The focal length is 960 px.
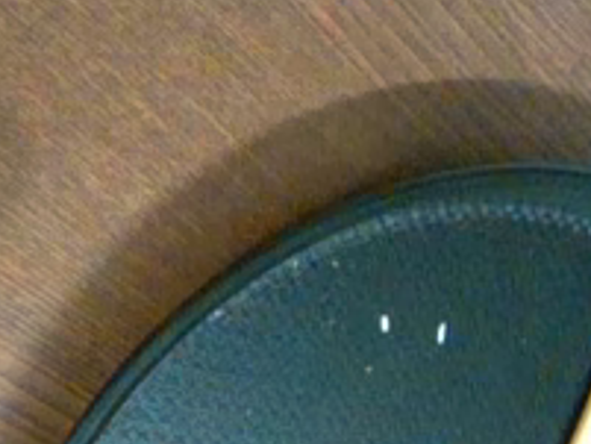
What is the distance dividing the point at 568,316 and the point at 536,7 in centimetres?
11.2

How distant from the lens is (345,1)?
327mm

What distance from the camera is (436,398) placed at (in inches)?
14.24

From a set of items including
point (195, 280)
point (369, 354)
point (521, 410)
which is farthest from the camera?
point (521, 410)

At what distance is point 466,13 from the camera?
1.145 feet

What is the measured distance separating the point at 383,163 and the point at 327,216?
2.8 cm

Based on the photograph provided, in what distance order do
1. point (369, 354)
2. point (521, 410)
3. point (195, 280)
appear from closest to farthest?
1. point (195, 280)
2. point (369, 354)
3. point (521, 410)

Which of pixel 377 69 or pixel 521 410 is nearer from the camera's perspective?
pixel 377 69

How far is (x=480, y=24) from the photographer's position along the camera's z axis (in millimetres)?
352

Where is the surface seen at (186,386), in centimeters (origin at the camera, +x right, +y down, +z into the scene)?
(-3.6, 5.5, 31.6)

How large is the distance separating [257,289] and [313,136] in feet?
0.176

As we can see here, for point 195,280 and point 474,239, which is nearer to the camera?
point 195,280

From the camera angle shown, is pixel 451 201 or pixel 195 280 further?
pixel 451 201

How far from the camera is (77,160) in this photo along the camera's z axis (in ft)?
0.958

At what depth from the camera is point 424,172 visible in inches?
13.81

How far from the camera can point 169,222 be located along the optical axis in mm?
309

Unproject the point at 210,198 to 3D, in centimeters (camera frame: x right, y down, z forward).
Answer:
(-2.8, -0.8, 31.4)

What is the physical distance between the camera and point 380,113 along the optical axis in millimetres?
340

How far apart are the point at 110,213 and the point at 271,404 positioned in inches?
3.48

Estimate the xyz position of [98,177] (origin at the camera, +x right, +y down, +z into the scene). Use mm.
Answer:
(-61, -14, 296)

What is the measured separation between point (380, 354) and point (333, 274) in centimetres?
3.6

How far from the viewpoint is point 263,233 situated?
325 millimetres

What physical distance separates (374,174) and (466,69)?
0.048m
